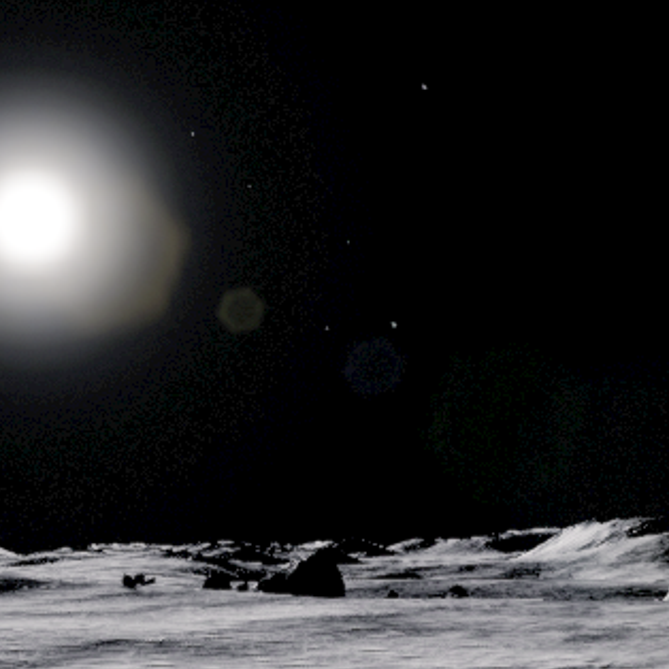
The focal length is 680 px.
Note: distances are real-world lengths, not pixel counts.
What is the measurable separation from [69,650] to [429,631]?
757 inches

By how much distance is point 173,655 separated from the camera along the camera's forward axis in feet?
97.5

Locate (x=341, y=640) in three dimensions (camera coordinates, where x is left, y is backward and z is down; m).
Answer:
(-0.24, -34.78, 15.93)

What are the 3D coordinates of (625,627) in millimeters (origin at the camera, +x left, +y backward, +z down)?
(-16397, -39731, 17048)

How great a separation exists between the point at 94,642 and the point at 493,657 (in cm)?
2003

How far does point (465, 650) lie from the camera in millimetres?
30344

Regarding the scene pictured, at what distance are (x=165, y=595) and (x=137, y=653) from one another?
1719 inches

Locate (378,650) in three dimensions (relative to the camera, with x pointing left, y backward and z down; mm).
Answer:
(-1832, -30624, 14465)

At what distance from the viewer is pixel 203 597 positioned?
6829 centimetres

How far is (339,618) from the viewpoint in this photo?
46.4 metres

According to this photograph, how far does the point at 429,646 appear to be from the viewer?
32.1 meters

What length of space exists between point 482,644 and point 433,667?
886cm

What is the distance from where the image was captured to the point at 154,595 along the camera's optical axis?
71.0 meters

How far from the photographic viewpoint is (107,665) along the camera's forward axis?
87.6ft

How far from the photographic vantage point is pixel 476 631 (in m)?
38.3

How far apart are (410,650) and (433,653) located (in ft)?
4.21

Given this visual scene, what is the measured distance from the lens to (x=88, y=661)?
2798cm

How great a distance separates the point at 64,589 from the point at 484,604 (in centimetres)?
4914
